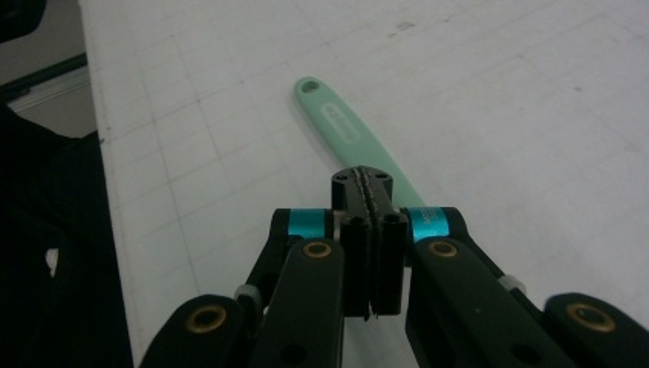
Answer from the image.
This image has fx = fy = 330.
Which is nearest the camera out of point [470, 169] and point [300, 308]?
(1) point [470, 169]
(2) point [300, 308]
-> 2
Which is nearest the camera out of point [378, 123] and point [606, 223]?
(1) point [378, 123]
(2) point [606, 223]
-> 2
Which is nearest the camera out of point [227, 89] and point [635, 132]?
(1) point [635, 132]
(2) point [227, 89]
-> 1
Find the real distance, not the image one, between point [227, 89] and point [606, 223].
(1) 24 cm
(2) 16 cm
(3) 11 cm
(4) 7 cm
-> 2
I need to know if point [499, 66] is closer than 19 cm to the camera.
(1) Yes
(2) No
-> 1
